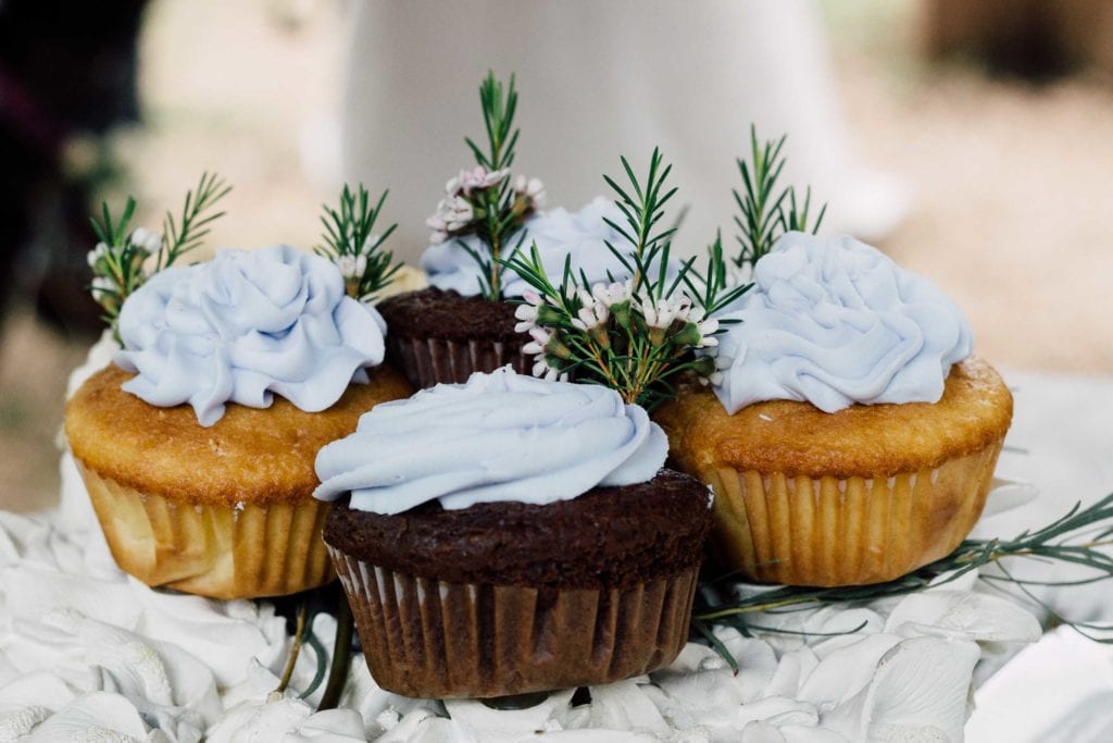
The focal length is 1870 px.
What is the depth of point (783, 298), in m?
0.396
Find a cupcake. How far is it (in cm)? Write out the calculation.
Pixel: (512, 540)
Opposite edges: (328, 519), (699, 556)
Size in pixels = √((699 − 328)² + (556 − 519)²) = 373 px
Physical size ≈ 7.0 cm
Depth = focal length × physical size ÷ size in pixels = 1870 × 7.0 ÷ 373 = 35.1 cm
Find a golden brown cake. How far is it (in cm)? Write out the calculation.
Pixel: (841, 478)
Opposite edges: (678, 468), (995, 461)
Size in pixels = √((995 − 678)² + (468 − 461)²) = 317 px
Physical size ≈ 6.7 cm
Depth = focal length × physical size ÷ size in pixels = 1870 × 6.7 ÷ 317 = 39.5 cm
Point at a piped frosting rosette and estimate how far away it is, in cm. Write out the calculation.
Pixel: (491, 446)
Opposite edges: (317, 462), (661, 432)
Size in pixels = √((661 − 317)² + (462 − 432)²) = 345 px
Physical size ≈ 6.5 cm
Depth = focal length × physical size ÷ size in pixels = 1870 × 6.5 ÷ 345 = 35.2 cm
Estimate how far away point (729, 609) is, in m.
0.393
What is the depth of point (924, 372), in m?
0.389
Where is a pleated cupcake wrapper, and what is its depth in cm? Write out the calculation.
Pixel: (509, 633)
Opposite edges: (359, 630), (686, 633)
Size in pixels = √((686 − 359)² + (633 − 630)²) = 327 px
Physical size ≈ 6.2 cm
Depth = focal length × physical size ÷ size in pixels = 1870 × 6.2 ÷ 327 = 35.5 cm
